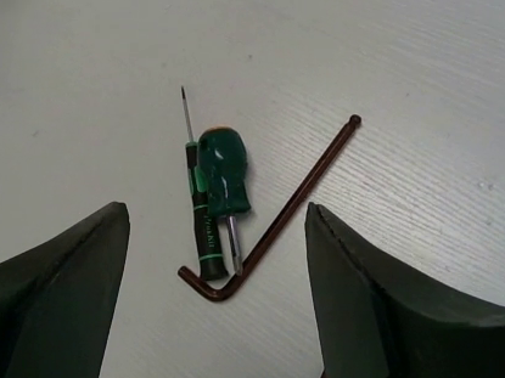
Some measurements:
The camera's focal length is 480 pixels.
If the thin brown hex key at <335, 148> and the thin green-handled screwdriver at <205, 227> traded places in a tray, with the thin brown hex key at <335, 148> moving to where the thin green-handled screwdriver at <205, 227> is, which way in the image would the thin brown hex key at <335, 148> move, left or right?
a) right b) left
-> b)
In the camera's view, which way, left or right, should the thin brown hex key at <335, 148> be pushed to move it away from the gripper?
a) left b) right
-> b)
